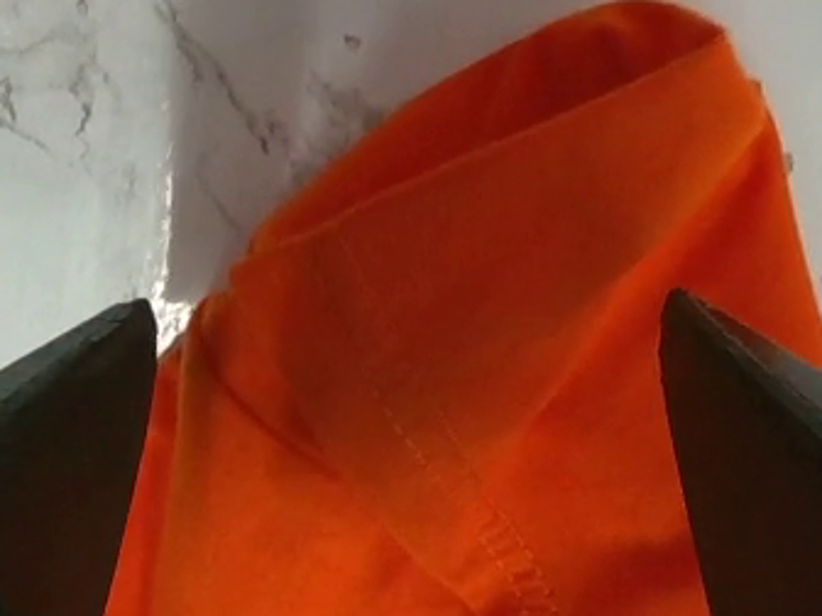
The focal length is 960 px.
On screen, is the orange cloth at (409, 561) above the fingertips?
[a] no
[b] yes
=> [a] no
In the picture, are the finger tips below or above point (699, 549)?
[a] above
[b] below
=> [a] above
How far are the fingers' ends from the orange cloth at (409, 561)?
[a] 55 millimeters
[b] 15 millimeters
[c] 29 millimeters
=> [a] 55 millimeters
